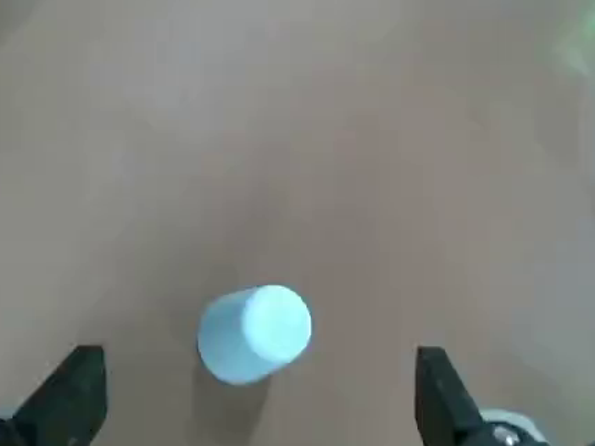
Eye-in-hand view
Q1. Should you shift left or right to be lined up with the small pale-blue tapered plastic cup?
A1. left

Q2. Determine if the end effector, advanced 400 millimeters along its pointing direction, would still be short of the small pale-blue tapered plastic cup. True or false?
A2. false

